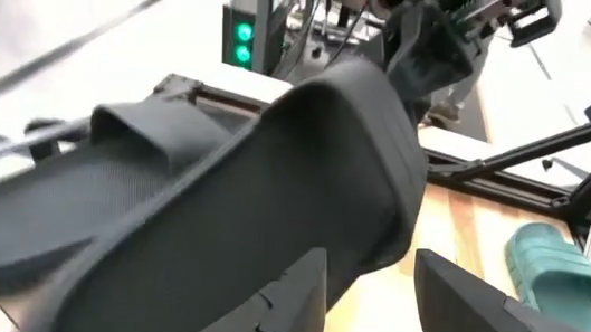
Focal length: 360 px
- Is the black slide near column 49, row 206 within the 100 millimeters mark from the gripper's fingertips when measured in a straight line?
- no
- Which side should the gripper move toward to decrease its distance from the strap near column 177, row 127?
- left
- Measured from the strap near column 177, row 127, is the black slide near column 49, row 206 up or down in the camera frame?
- down
